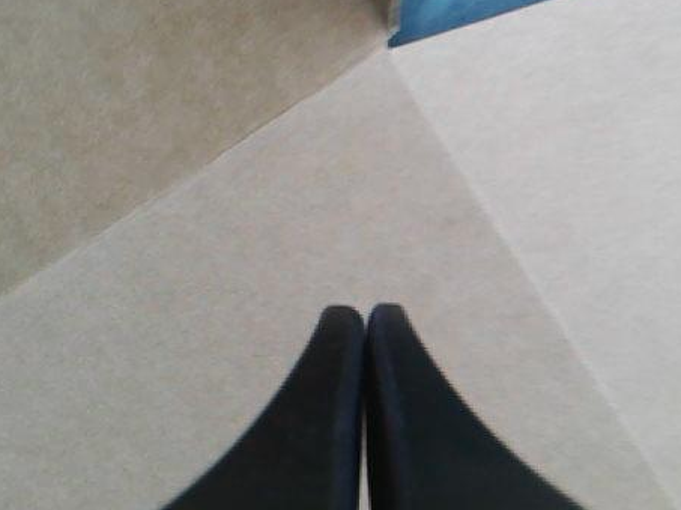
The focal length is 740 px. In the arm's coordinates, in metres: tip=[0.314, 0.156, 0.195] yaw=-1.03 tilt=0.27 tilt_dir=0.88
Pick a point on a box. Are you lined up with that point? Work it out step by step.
Box: at (173, 215)
Where the gripper would land: (383, 236)
Gap right in the image ≈ -0.062 m
Gap up in the image ≈ 0.004 m
Image right, in the arm's axes = (cos(yaw), sin(yaw)) = (cos(-1.03), sin(-1.03)) = (0.515, -0.857)
Image up, in the arm's axes = (-sin(yaw), cos(yaw)) = (0.857, 0.515)
Move = gap right · image right + gap up · image up = -0.062 · (0.515, -0.857) + 0.004 · (0.857, 0.515) = (-0.029, 0.055) m
Goal = tip + move = (0.314, 0.156) + (-0.029, 0.055) = (0.285, 0.211) m
Length of the move = √((-0.029)² + 0.055²) = 0.062 m
Lined up (within 0.02 m)? 0.062 ≥ 0.02, so no
